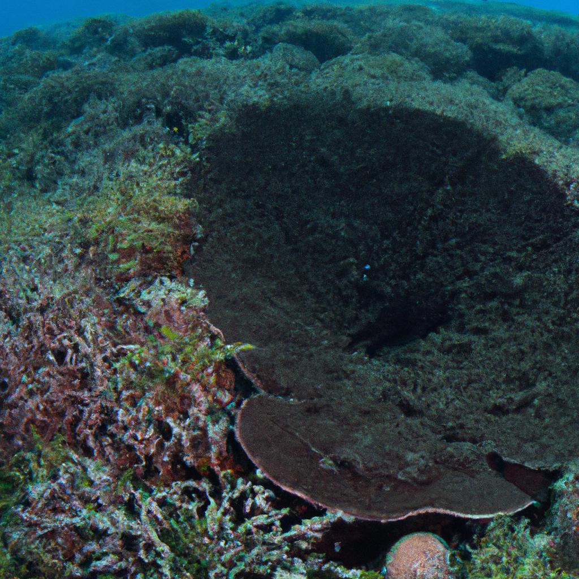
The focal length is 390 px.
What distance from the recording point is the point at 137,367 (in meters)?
2.42

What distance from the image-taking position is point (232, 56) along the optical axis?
10125 mm

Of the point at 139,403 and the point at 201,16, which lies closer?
the point at 139,403

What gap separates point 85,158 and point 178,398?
4213 millimetres

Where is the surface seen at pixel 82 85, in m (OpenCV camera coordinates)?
(-3.98, -3.93, 7.55)

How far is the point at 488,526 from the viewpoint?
2012 mm

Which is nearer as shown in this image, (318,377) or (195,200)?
(318,377)

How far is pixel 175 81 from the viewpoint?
6023mm

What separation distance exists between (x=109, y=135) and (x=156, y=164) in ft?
6.69

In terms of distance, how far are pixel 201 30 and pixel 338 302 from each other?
10.8 meters

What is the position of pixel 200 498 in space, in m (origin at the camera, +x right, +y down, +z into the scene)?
(-0.46, 1.08, 2.03)

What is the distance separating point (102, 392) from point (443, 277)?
260cm

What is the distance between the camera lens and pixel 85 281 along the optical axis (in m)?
3.09

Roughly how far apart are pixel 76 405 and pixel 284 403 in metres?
1.22

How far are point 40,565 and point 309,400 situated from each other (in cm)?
150

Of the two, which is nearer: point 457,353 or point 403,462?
point 403,462

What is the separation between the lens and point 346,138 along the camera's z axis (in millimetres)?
3887

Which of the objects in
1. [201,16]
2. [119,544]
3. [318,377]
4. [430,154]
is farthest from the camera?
[201,16]

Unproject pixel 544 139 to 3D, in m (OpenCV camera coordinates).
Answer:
(2.33, -1.37, 3.58)

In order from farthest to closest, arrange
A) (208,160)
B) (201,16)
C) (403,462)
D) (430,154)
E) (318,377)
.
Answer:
(201,16), (208,160), (430,154), (318,377), (403,462)

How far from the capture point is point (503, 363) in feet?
8.75

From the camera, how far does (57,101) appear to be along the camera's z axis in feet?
24.7

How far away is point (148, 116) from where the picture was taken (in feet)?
18.9
